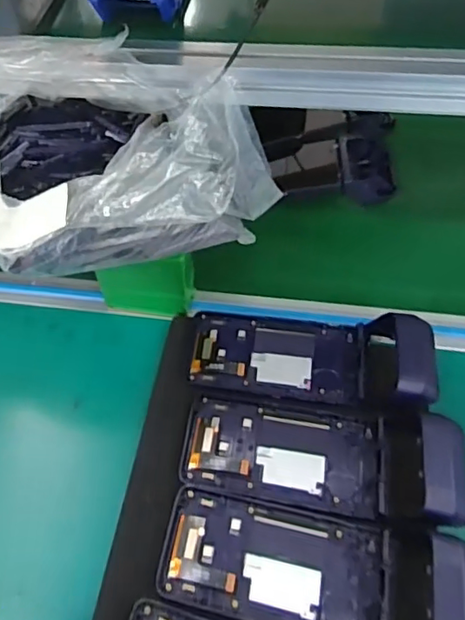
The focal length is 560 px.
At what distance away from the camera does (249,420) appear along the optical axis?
0.52m

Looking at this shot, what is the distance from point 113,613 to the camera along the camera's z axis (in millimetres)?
446

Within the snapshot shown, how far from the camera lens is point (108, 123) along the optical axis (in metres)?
0.52

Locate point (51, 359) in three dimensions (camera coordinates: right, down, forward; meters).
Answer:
(-0.191, 0.051, 0.588)

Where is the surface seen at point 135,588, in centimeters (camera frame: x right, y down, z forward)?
(-7.5, 20.7, 45.2)

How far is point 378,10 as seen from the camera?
0.72 m

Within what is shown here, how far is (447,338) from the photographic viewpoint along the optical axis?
1.962 ft

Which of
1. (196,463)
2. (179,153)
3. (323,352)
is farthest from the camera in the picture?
(323,352)

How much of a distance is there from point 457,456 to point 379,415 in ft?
0.23

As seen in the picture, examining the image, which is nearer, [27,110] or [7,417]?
[27,110]

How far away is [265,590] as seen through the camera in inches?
17.86

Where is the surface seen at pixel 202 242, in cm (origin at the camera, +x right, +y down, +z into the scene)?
(-2.7, -6.1, 49.0)

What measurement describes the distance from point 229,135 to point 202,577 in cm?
35.1

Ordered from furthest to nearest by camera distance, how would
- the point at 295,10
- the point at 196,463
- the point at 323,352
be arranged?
the point at 295,10 > the point at 323,352 > the point at 196,463

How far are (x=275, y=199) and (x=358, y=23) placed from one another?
1.298 ft

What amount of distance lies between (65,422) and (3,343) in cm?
10.5

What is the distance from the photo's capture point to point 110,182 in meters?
0.43

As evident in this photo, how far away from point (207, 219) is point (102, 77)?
0.523 feet

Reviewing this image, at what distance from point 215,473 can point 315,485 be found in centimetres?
8.3

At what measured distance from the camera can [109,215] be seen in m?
0.42

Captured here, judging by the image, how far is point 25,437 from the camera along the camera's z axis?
0.58 meters

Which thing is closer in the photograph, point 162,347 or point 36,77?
point 36,77

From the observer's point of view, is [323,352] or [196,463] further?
[323,352]
